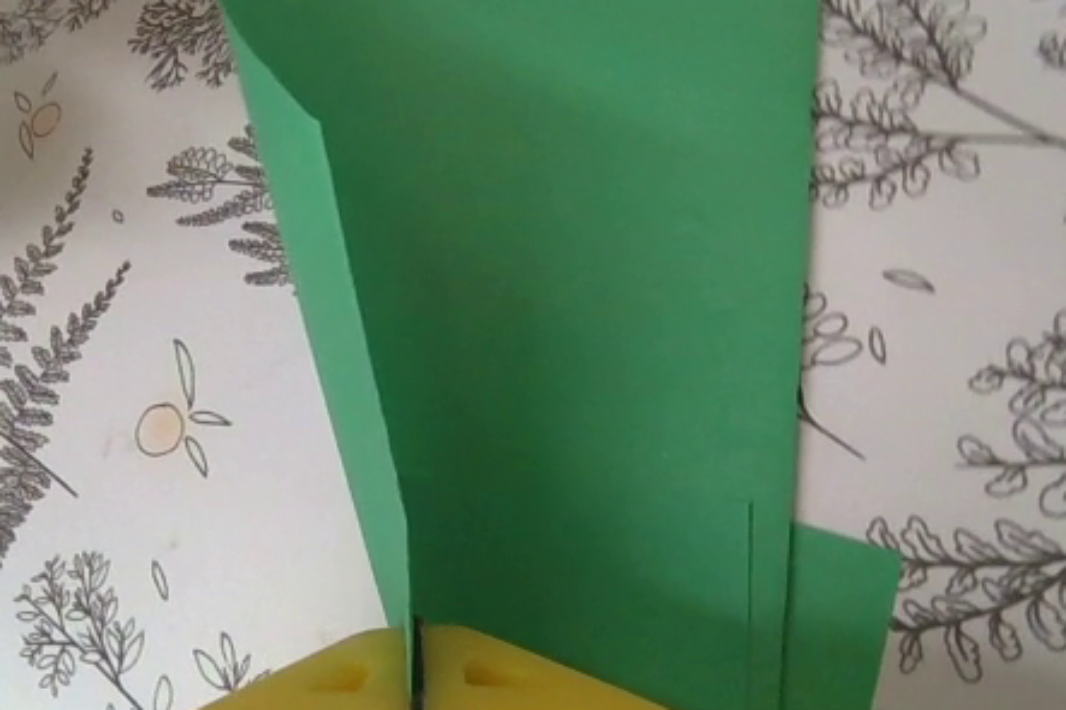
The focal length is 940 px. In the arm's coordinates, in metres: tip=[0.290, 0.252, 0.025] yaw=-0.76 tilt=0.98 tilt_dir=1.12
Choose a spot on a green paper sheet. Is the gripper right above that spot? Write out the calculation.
Green paper sheet: at (533, 83)
Spot straight below the gripper: (462, 685)
Error right in the image ≈ 0.017 m
Error up in the image ≈ 0.072 m
Image right, in the arm's axes = (cos(yaw), sin(yaw)) = (cos(-0.76), sin(-0.76)) = (0.725, -0.689)
Image up, in the arm's axes = (-sin(yaw), cos(yaw)) = (0.689, 0.725)
Move = error right × image right + error up × image up = 0.017 × (0.725, -0.689) + 0.072 × (0.689, 0.725) = (0.062, 0.040) m
Target = tip + move = (0.290, 0.252) + (0.062, 0.040) = (0.352, 0.292) m
Length of the move = √(0.062² + 0.040²) = 0.074 m
Lined up (within 0.02 m)? 0.074 ≥ 0.02, so no
